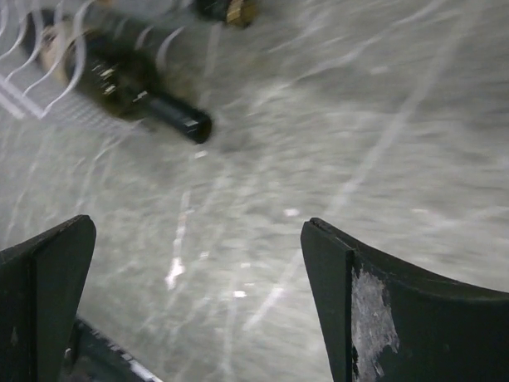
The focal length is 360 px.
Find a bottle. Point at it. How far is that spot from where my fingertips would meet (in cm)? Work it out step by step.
Where the fingertips would meet: pixel (197, 226), depth ~ 14.9 cm
Bottle: pixel (120, 79), depth ~ 34.1 cm
Forward = object depth - fingertip depth = 34.1 - 14.9 = 19.2 cm
Right of the fingertips ~ -8.0 cm
Down from the fingertips ~ -11.5 cm
Total distance = sqrt(forward**2 + right**2 + down**2) = sqrt(19.2**2 + (-8.0)**2 + (-11.5)**2) = 23.8 cm
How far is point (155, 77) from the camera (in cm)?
35.6
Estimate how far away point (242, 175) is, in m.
0.34
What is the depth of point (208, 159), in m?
0.36
